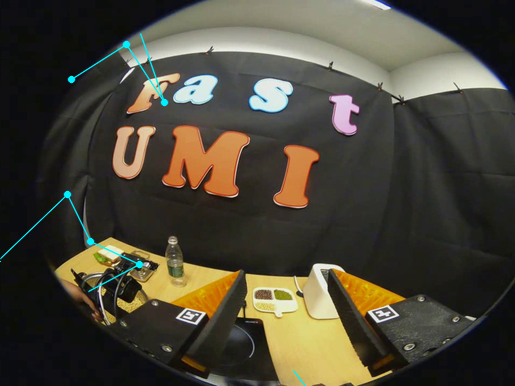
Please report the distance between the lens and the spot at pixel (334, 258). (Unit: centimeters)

81.0 centimeters

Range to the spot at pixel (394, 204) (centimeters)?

77.3 centimeters

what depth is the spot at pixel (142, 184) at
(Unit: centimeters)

67.2 centimeters

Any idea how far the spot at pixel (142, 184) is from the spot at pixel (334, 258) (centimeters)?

107.1 centimeters

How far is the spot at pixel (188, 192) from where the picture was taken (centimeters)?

70.5 centimeters

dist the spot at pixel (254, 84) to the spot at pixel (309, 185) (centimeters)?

65.0 centimeters

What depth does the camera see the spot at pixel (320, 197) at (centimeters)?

77.0 centimeters

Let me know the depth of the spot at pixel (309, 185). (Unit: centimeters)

75.9 centimeters

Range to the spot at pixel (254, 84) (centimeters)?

71.1 centimeters

